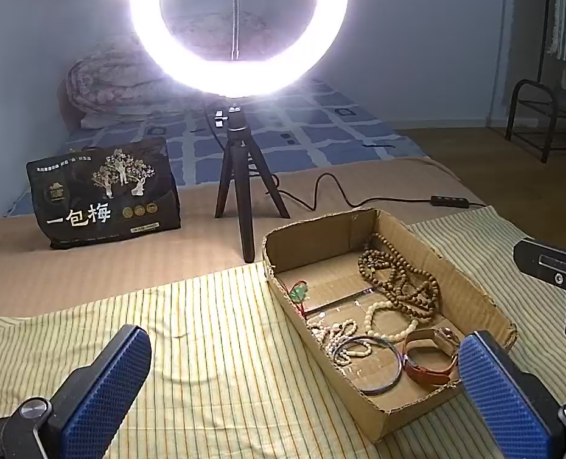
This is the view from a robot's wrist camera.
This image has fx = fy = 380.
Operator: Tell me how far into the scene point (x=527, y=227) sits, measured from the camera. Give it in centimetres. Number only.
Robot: 113
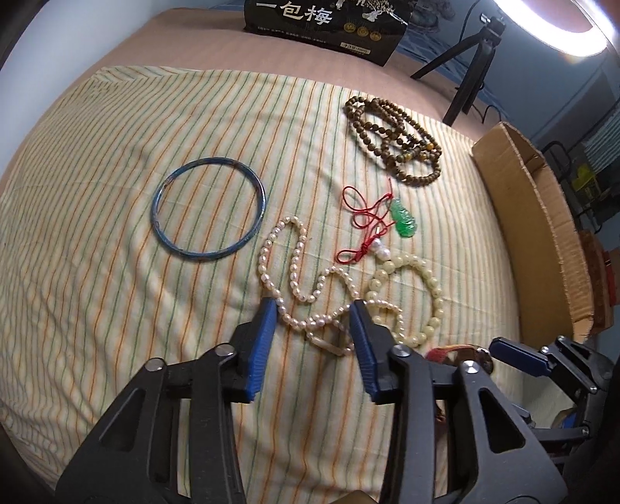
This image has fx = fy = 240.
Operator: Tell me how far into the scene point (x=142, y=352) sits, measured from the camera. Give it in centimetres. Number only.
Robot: 9
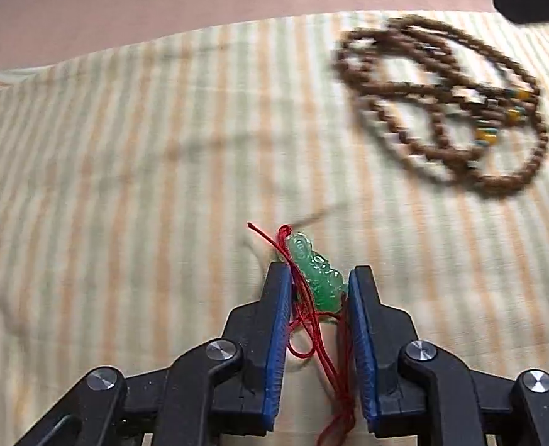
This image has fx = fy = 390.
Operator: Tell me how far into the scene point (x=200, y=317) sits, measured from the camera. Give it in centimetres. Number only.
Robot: 12
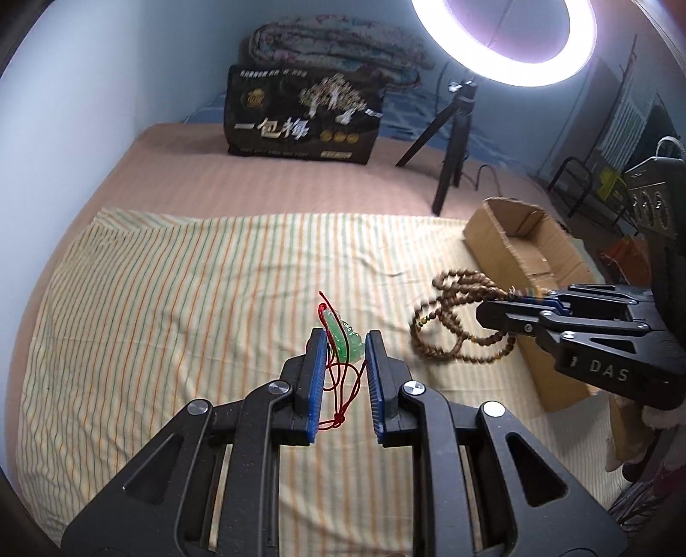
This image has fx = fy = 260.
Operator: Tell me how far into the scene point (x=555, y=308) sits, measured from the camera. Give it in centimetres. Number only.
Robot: 12
